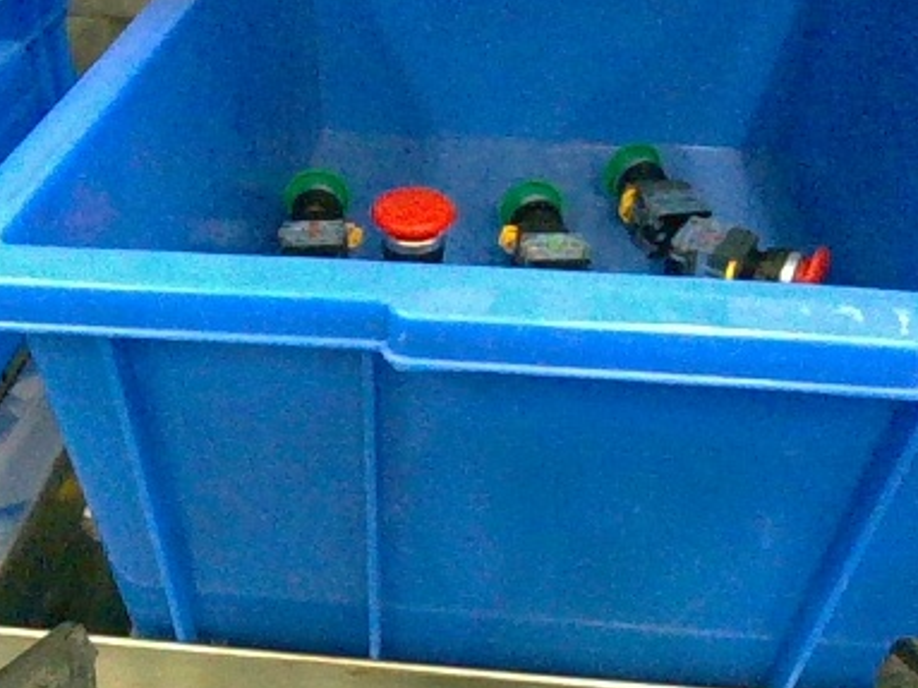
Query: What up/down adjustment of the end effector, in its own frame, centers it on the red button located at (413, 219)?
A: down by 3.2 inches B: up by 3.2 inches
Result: A: down by 3.2 inches
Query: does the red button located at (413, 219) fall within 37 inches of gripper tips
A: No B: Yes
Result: B: Yes
